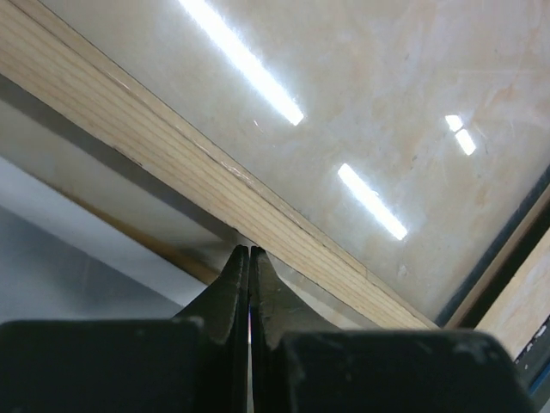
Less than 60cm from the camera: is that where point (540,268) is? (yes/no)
yes

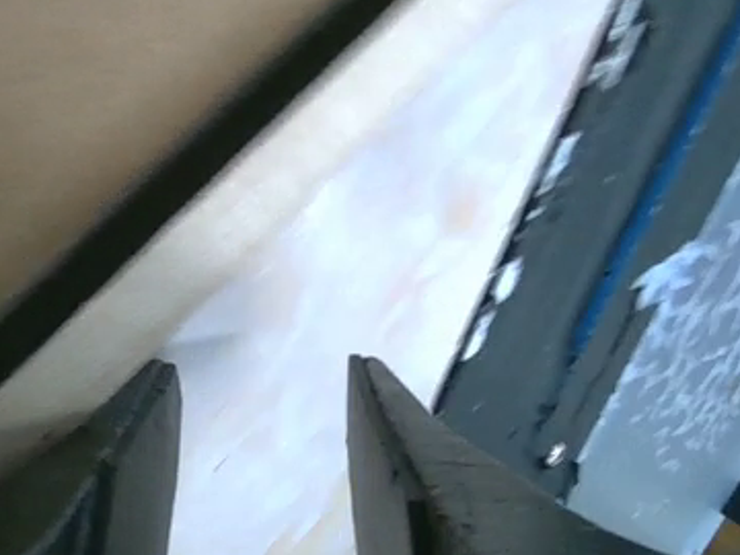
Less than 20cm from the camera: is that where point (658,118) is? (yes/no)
no

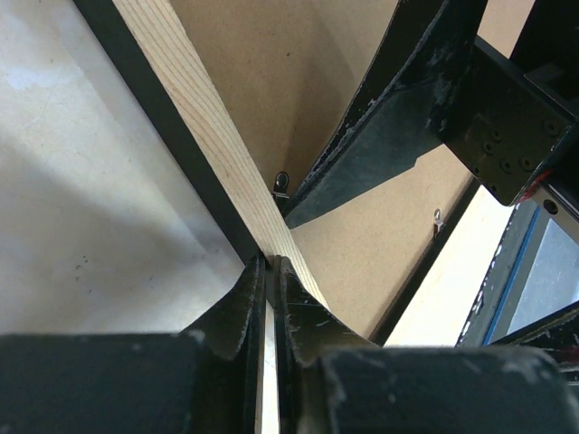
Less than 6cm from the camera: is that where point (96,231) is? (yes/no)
no

